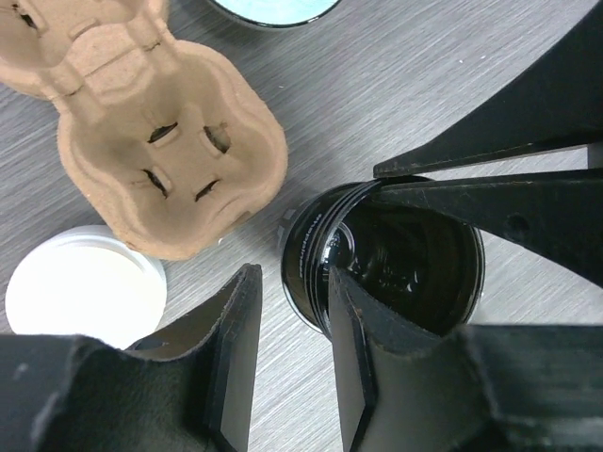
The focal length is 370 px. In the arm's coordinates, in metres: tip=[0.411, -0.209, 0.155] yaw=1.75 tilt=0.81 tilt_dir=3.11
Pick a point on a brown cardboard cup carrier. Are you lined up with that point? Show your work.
Brown cardboard cup carrier: at (172, 146)
Going straight down, the gripper lands at: (256, 235)
Offset right in the image ≈ -0.056 m
Offset up in the image ≈ 0.061 m
Image right, in the arm's axes = (cos(yaw), sin(yaw)) = (cos(1.75), sin(1.75)) = (-0.178, 0.984)
Image up, in the arm's axes = (-sin(yaw), cos(yaw)) = (-0.984, -0.178)
Move = offset right · image right + offset up · image up = -0.056 · (-0.178, 0.984) + 0.061 · (-0.984, -0.178) = (-0.050, -0.066) m
Target = tip + move = (0.411, -0.209) + (-0.050, -0.066) = (0.361, -0.275) m
Distance to move = √((-0.050)² + (-0.066)²) = 0.083 m
Lined up (within 0.02 m)? 0.083 ≥ 0.02, so no
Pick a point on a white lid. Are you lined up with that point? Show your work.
White lid: at (82, 282)
Going straight down, the gripper lands at: (256, 235)
Offset right in the image ≈ -0.113 m
Offset up in the image ≈ -0.024 m
Image right, in the arm's axes = (cos(yaw), sin(yaw)) = (cos(1.75), sin(1.75)) = (-0.178, 0.984)
Image up, in the arm's axes = (-sin(yaw), cos(yaw)) = (-0.984, -0.178)
Move = offset right · image right + offset up · image up = -0.113 · (-0.178, 0.984) + (-0.024) · (-0.984, -0.178) = (0.044, -0.107) m
Target = tip + move = (0.411, -0.209) + (0.044, -0.107) = (0.455, -0.316) m
Distance to move = √(0.044² + (-0.107)²) = 0.116 m
Lined up (within 0.02 m)? 0.116 ≥ 0.02, so no
